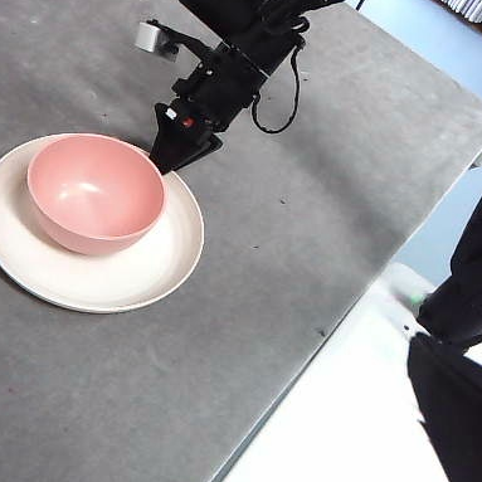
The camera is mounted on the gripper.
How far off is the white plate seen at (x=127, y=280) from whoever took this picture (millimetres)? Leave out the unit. 506
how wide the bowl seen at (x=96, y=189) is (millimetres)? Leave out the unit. 122
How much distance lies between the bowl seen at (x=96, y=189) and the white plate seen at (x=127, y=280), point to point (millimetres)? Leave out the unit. 99
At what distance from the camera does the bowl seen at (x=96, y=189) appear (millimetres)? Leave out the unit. 547
